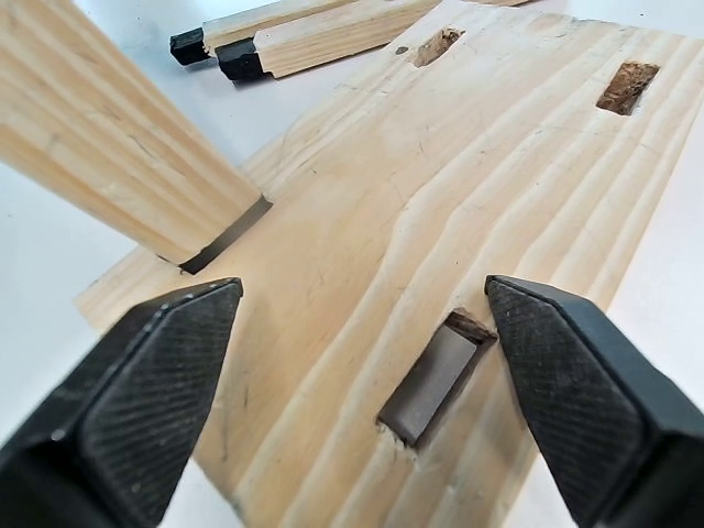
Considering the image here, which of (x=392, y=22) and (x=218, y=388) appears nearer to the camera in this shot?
(x=218, y=388)

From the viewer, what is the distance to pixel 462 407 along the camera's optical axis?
0.085 meters

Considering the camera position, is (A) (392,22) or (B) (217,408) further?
(A) (392,22)

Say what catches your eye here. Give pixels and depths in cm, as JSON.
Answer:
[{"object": "board", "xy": [440, 188], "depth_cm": 12.0}]

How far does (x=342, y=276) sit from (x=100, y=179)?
0.069 metres

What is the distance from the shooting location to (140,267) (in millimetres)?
122

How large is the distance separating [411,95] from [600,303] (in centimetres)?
11.4

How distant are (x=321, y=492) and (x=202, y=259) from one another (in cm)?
8.1

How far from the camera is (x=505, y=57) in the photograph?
0.153 m

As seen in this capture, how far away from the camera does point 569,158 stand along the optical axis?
0.387ft

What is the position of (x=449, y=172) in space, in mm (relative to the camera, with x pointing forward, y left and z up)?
(124, -33, 37)

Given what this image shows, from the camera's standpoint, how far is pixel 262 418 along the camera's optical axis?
8.8 centimetres

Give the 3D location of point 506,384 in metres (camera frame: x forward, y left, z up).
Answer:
(0.086, -0.038, -0.029)

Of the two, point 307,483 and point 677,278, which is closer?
point 307,483

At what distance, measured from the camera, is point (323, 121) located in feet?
0.503

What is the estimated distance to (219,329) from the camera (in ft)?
0.289

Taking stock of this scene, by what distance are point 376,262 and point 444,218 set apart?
28mm

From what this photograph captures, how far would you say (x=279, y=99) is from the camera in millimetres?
213
